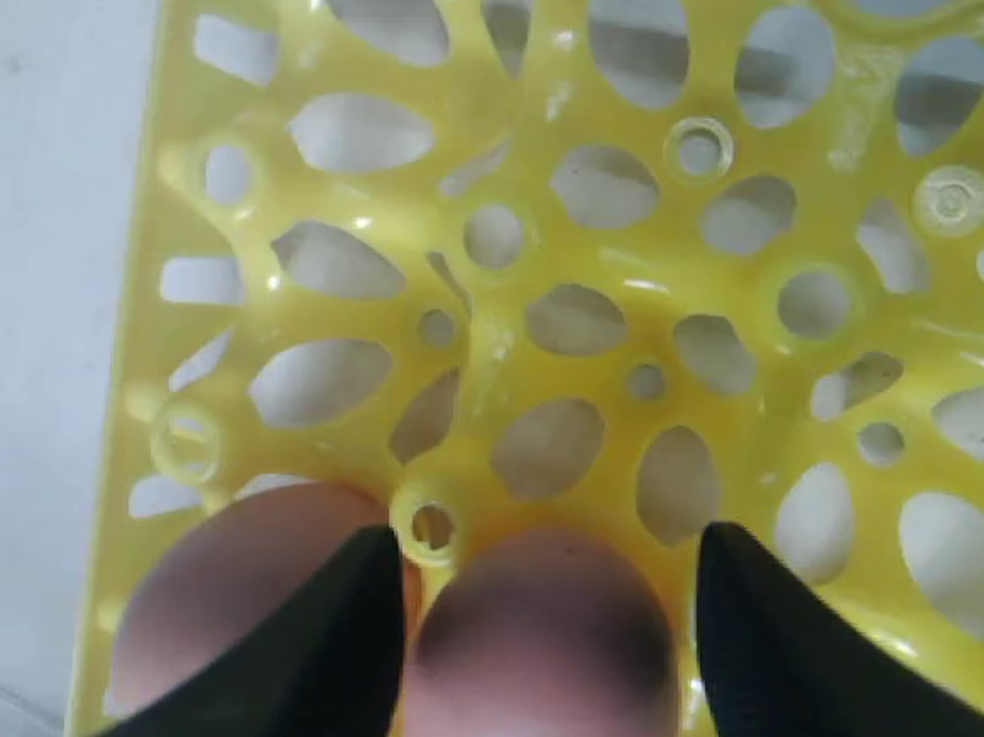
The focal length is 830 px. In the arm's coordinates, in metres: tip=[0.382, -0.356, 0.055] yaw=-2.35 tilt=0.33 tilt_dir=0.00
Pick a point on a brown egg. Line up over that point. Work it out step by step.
Brown egg: pixel (538, 709)
Spot straight below the gripper: (549, 589)
Offset right in the picture ≈ 0.002 m
Offset up in the picture ≈ -0.009 m
Picture right, in the arm's axes = (cos(yaw), sin(yaw)) = (cos(-2.35), sin(-2.35)) = (-0.703, -0.711)
Picture up, in the arm's axes = (-sin(yaw), cos(yaw)) = (0.711, -0.703)
Move = offset right × picture right + offset up × picture up = 0.002 × (-0.703, -0.711) + (-0.009) × (0.711, -0.703) = (-0.008, 0.005) m
Target = tip + move = (0.382, -0.356) + (-0.008, 0.005) = (0.374, -0.351) m
Length of the move = √((-0.008)² + 0.005²) = 0.009 m
Lined up already (within 0.02 m)? 0.009 < 0.02, so yes
